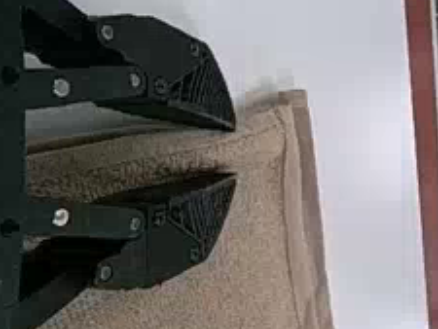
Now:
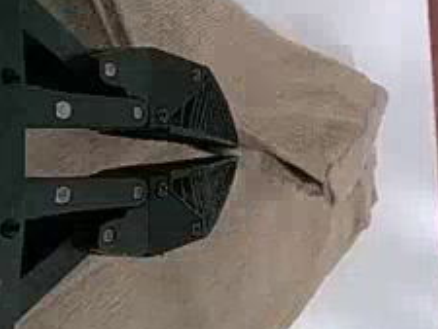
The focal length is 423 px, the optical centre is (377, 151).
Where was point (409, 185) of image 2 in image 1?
out of view
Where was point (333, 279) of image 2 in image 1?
out of view
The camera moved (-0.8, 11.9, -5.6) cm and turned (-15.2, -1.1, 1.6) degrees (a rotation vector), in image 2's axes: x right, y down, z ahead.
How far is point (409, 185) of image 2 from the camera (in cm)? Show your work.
Match in image 1: out of view, so can't triangulate
Depth ~ 55.2 cm
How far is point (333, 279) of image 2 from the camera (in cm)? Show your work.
Match in image 1: out of view, so can't triangulate
Depth ~ 41.3 cm
